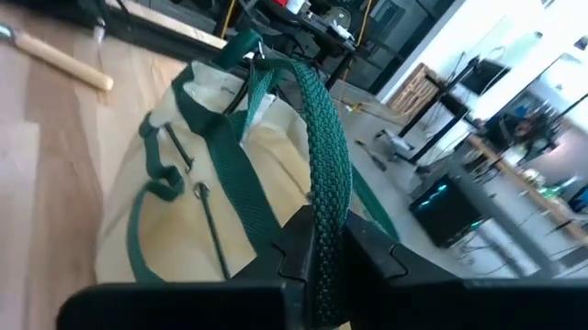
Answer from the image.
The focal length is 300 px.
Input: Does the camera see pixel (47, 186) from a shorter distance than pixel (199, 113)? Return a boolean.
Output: false
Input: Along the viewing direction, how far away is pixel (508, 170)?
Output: approximately 248.1 centimeters
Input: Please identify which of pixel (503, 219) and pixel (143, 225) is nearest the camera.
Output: pixel (143, 225)
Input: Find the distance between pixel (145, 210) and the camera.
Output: approximately 18.2 centimeters
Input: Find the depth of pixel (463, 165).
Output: approximately 287.6 centimeters
